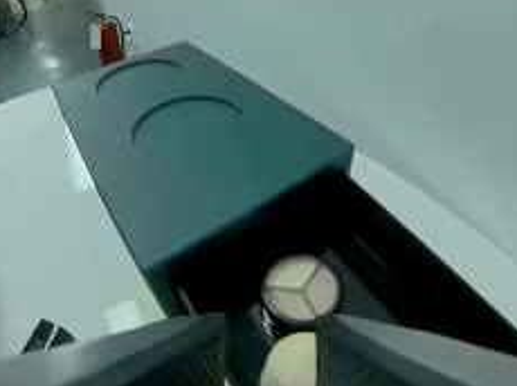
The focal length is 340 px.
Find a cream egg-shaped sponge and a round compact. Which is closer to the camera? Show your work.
Cream egg-shaped sponge: at (291, 380), depth ≈ 13.1 cm
Round compact: at (302, 295), depth ≈ 18.9 cm
Compare the depths: 13.1 < 18.9
Answer: cream egg-shaped sponge
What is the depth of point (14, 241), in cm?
23.8
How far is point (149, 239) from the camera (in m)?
0.17
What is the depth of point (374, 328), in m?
0.10
